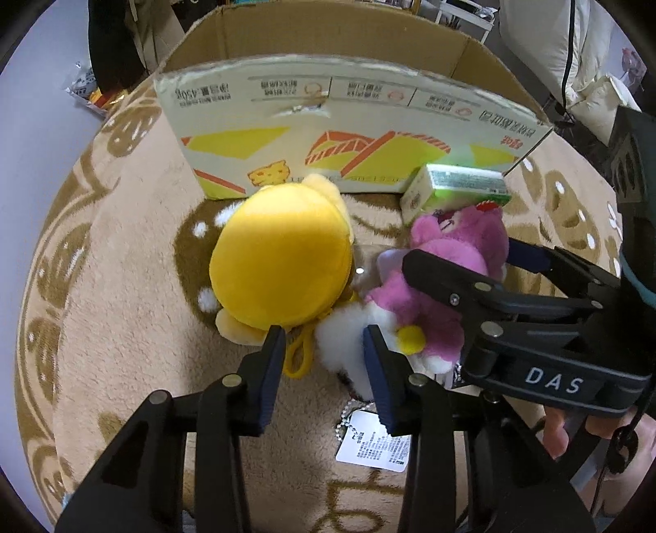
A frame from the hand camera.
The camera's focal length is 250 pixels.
Would it be wrong to deny that the pink plush at (472, 239) is to the right of the yellow plush at (281, 261), from the camera's perspective?
Answer: Yes.
Once the picture is given a quarter turn to the left, is the pink plush at (472, 239) positioned higher or lower than the yellow plush at (281, 261)?
Answer: Higher.
